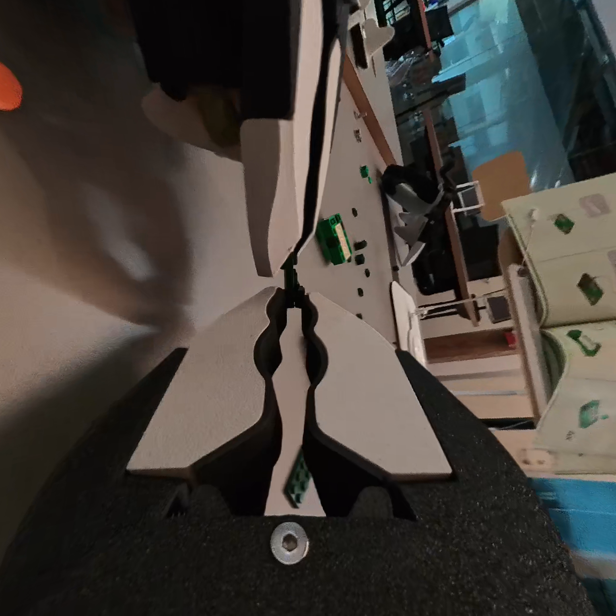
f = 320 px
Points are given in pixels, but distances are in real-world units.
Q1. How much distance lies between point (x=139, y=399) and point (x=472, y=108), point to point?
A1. The distance is about 541.0 cm.

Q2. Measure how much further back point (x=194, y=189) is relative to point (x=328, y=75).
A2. Depth difference is 3.9 cm.

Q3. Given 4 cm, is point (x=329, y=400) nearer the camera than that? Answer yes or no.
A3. No

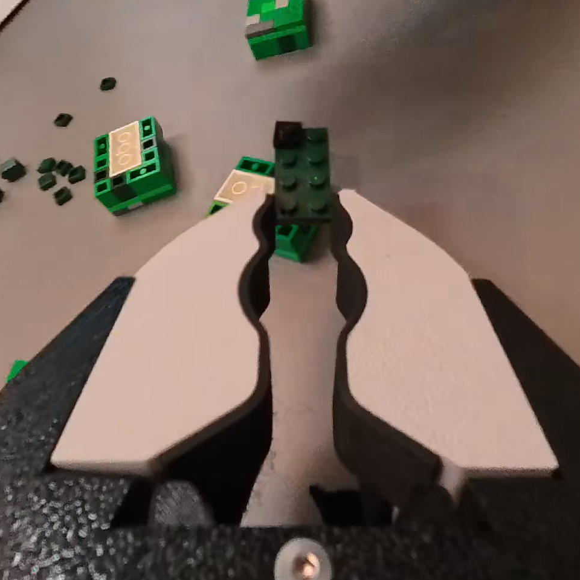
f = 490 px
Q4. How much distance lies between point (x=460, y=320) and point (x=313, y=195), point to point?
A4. The distance is about 6.2 cm.

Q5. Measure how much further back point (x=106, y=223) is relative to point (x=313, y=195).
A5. Depth difference is 9.5 cm.

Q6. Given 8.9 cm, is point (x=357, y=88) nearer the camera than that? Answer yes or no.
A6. No

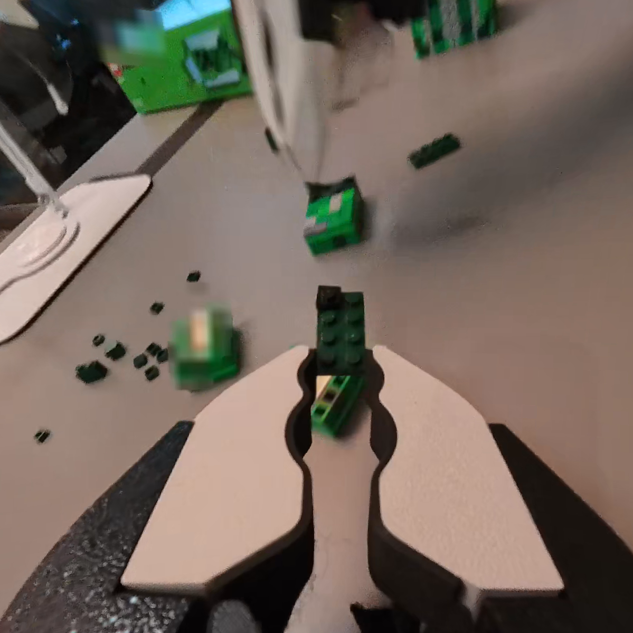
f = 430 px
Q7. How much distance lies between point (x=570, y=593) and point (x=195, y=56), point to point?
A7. The distance is about 60.8 cm.

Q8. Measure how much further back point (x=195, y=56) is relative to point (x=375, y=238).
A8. Depth difference is 27.1 cm.

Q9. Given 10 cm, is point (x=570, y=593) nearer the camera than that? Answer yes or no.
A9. Yes

